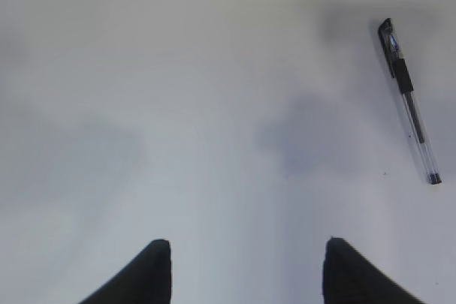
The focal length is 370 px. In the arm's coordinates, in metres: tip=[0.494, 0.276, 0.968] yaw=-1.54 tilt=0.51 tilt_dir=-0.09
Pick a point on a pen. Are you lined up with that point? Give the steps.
Pen: pixel (409, 97)
Spot straight below the gripper: (229, 236)
Error right in the picture ~ 0.157 m
Error up in the picture ~ 0.120 m
Picture right, in the arm's axes = (cos(yaw), sin(yaw)) = (cos(-1.54), sin(-1.54)) = (0.031, -1.000)
Picture up, in the arm's axes = (-sin(yaw), cos(yaw)) = (1.000, 0.031)
Move = error right * picture right + error up * picture up = 0.157 * (0.031, -1.000) + 0.120 * (1.000, 0.031) = (0.125, -0.153) m
Target = tip + move = (0.494, 0.276) + (0.125, -0.153) = (0.619, 0.123) m
Length of the move = sqrt(0.125**2 + (-0.153)**2) = 0.198 m
Lined up (within 0.02 m)? 0.198 >= 0.02, so no
